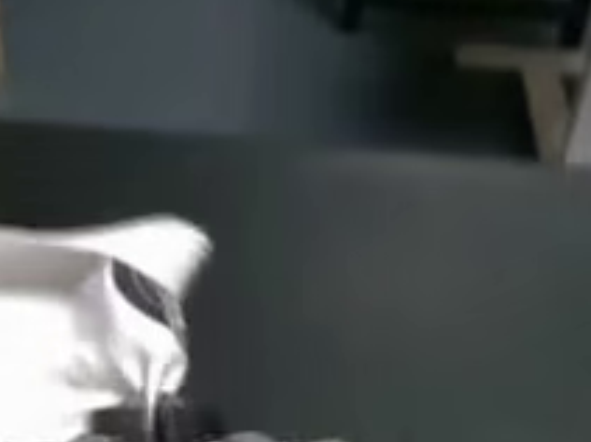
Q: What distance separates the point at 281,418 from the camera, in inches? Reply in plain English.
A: In camera coordinates, the point at 281,418 has a depth of 10 inches.
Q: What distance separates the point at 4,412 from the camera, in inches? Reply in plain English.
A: In camera coordinates, the point at 4,412 has a depth of 10 inches.
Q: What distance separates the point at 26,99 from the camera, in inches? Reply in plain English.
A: In camera coordinates, the point at 26,99 has a depth of 74 inches.
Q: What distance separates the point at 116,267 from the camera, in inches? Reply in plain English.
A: In camera coordinates, the point at 116,267 has a depth of 11 inches.
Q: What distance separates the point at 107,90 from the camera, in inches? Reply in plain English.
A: In camera coordinates, the point at 107,90 has a depth of 76 inches.
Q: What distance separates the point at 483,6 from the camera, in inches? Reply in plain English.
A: In camera coordinates, the point at 483,6 has a depth of 89 inches.
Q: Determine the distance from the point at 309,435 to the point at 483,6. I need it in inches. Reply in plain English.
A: A string stretched from the point at 309,435 to the point at 483,6 would measure 84 inches.
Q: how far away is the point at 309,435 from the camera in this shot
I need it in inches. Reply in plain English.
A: The point at 309,435 sits 10 inches from the camera.
